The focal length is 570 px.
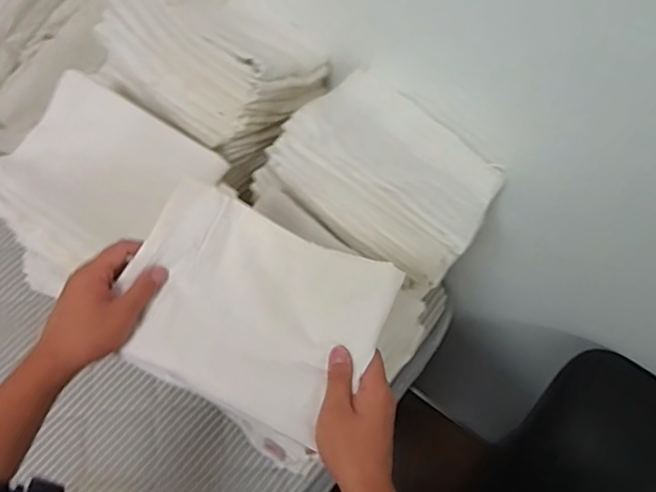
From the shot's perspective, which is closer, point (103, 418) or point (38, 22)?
point (103, 418)

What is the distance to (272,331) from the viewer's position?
588mm

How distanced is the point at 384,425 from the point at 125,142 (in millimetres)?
512

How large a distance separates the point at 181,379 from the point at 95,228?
31.5 centimetres

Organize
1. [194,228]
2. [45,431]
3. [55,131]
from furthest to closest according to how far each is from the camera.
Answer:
[45,431] > [55,131] > [194,228]

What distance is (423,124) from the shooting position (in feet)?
2.607

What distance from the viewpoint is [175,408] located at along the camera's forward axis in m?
0.896

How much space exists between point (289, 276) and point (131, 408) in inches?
17.96

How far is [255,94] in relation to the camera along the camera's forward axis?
743mm

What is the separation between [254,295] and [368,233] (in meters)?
0.238

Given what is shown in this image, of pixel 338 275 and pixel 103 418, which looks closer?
pixel 338 275

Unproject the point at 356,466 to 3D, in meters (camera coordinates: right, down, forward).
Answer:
(0.025, 0.193, 0.500)

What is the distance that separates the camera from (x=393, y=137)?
0.788 m

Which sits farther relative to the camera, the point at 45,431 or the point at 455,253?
the point at 45,431

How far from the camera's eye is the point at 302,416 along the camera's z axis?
0.558 metres

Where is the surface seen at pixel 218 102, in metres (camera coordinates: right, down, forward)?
(-0.149, -0.195, 0.777)

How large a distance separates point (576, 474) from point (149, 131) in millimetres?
1040

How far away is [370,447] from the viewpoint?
19.86 inches

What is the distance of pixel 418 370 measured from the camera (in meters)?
1.004

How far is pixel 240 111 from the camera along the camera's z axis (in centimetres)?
76.8

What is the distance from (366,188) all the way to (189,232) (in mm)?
246

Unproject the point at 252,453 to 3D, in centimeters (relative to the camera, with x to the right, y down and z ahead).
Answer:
(-11.4, 31.5, 86.5)

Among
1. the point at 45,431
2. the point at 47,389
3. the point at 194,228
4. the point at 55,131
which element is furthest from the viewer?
the point at 45,431
